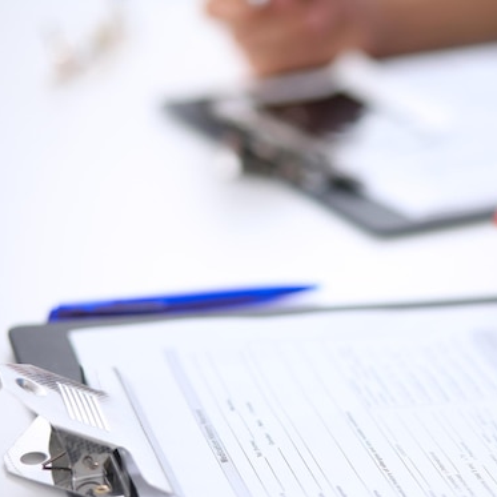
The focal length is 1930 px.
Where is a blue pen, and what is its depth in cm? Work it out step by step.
Position in the image: (173, 301)
Opposite edges: (48, 315), (312, 288)
Span in the image = sqrt((312 - 48)**2 + (315 - 288)**2) = 265 px
Real span ~ 12.0 cm
Depth = focal length * real span / span in the image = 1930 * 12.0 / 265 = 87.4 cm
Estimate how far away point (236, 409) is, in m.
0.791
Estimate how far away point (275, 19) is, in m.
1.142
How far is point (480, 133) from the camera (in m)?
1.068
